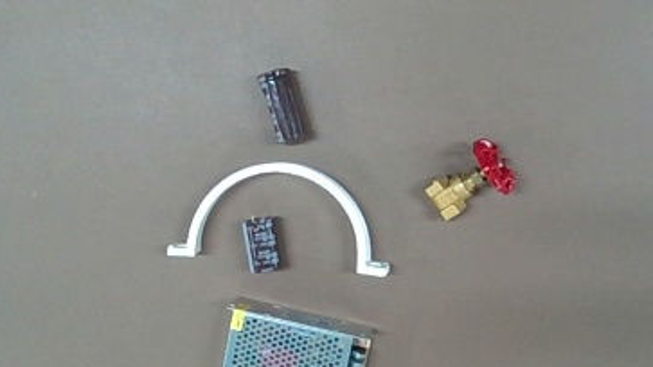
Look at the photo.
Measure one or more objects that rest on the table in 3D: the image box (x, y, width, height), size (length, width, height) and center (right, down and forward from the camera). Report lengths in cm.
1. black cylindrical capacitor: [257, 68, 54, 76]; [6.4, 3.0, 2.6]; [-3.4, -6.7, 61.8] cm
2. brass valve: [425, 139, 91, 82]; [7.0, 4.7, 4.3]; [12.1, -0.4, 59.7] cm

